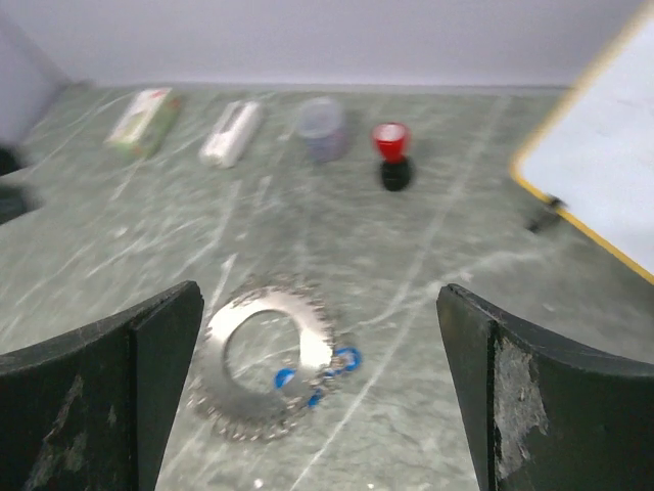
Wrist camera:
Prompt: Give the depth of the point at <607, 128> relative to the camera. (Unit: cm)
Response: 35.8 centimetres.

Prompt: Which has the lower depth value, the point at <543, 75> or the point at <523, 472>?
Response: The point at <523, 472>.

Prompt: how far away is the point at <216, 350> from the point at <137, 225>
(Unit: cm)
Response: 22.6 centimetres.

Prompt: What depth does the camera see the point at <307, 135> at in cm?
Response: 47.6 centimetres.

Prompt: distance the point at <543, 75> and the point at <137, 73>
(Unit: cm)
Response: 65.0 centimetres.

